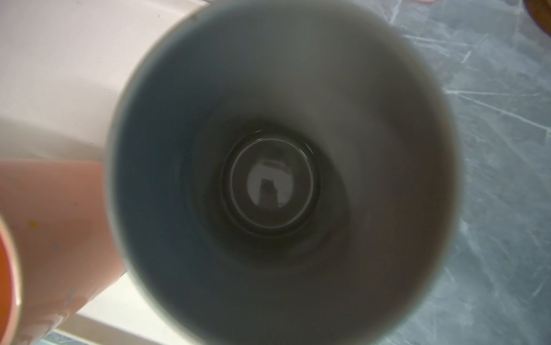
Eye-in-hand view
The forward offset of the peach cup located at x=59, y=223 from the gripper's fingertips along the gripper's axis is 0.7 centimeters.
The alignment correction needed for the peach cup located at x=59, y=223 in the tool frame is 9.4 centimeters left and 2.6 centimeters up.
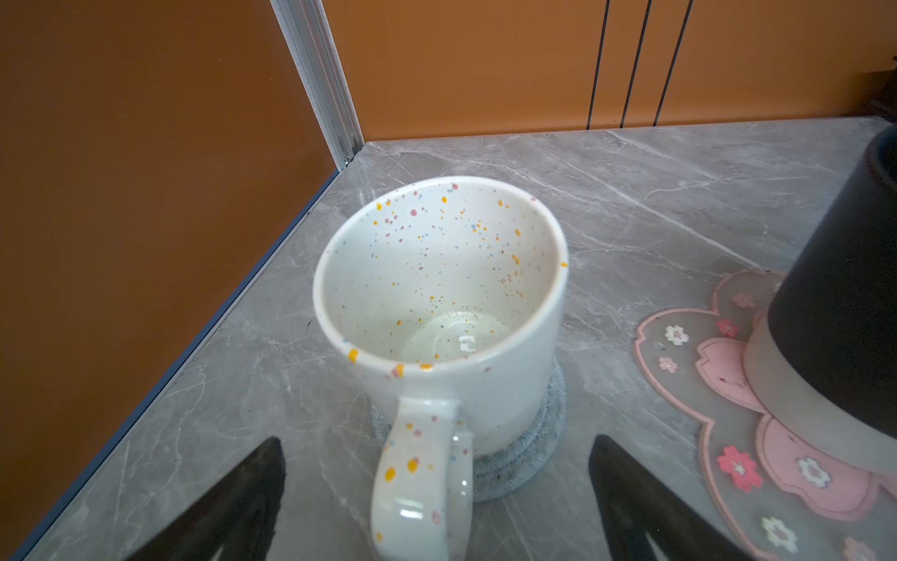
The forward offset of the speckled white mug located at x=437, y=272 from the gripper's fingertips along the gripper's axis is 9.7 centimeters.
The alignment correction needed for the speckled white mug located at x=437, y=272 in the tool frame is 0.2 centimeters right and 1.0 centimeters up.
